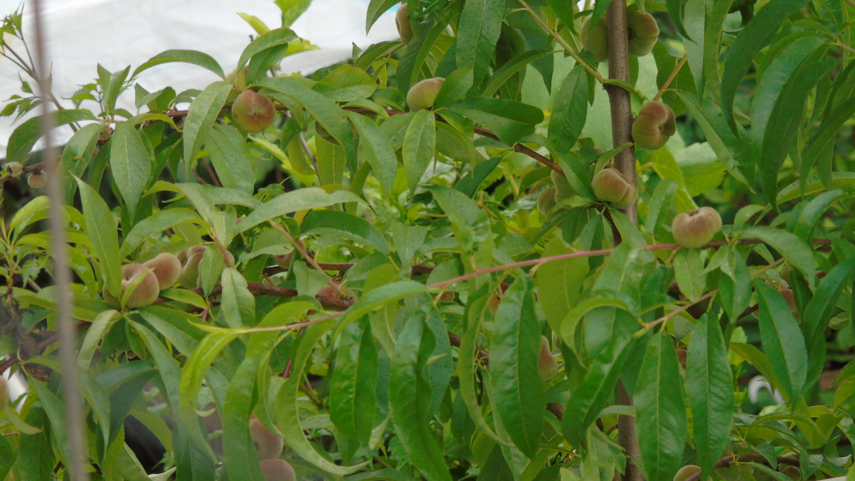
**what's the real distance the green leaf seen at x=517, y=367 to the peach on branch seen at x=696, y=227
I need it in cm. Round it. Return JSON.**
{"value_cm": 18}

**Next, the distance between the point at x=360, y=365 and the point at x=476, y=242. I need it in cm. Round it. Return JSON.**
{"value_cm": 12}

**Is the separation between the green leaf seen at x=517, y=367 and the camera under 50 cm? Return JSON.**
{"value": false}

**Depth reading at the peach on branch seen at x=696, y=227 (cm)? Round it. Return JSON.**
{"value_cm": 83}

